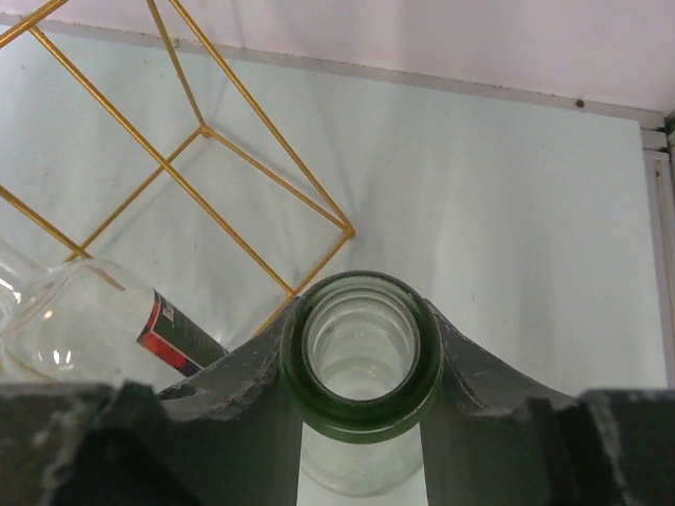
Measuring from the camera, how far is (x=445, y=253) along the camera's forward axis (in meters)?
0.46

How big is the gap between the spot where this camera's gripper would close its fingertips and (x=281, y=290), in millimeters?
300

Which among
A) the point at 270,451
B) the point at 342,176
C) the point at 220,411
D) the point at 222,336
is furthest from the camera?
the point at 342,176

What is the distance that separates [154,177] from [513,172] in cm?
38.4

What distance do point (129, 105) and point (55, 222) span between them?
150 millimetres

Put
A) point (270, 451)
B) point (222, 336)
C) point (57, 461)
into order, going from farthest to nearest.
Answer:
point (222, 336), point (270, 451), point (57, 461)

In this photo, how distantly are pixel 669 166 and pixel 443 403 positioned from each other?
599 millimetres

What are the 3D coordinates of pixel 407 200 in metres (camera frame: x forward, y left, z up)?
(0.478, -0.075, 0.055)

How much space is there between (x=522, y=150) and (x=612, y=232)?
0.432 feet

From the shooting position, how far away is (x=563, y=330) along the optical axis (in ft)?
1.42

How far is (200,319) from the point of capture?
432mm

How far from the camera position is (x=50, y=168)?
0.48 m

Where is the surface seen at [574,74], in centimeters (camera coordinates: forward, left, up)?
(51.1, -27.6, 20.9)

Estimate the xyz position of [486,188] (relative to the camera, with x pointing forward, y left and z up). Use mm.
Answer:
(486, -163, 71)

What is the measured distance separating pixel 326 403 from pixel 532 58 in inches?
20.62

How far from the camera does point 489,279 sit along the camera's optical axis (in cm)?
44.9

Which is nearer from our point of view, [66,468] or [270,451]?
[66,468]

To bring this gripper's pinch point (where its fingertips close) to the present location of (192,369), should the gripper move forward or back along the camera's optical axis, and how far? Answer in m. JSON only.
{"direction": "forward", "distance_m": 0.158}

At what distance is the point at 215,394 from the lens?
76mm

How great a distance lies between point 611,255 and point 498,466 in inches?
19.27

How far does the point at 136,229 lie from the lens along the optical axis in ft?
1.52

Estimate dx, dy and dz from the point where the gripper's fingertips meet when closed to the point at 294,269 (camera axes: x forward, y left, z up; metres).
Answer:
(0.301, 0.049, 0.002)

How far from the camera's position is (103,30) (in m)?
0.55

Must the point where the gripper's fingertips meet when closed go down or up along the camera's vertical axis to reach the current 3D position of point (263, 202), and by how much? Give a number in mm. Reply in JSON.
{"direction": "up", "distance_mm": 70}

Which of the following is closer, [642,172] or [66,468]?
[66,468]

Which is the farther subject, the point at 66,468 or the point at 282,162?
the point at 282,162

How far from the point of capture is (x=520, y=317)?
0.44 metres
